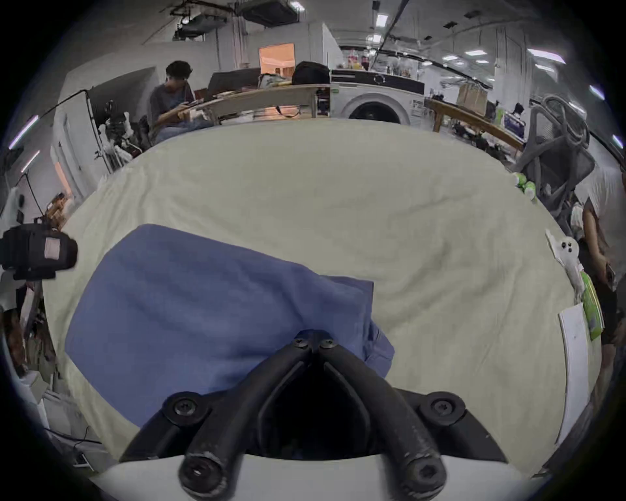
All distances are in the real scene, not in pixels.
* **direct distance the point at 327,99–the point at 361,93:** 222 mm.
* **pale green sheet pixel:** 339,204
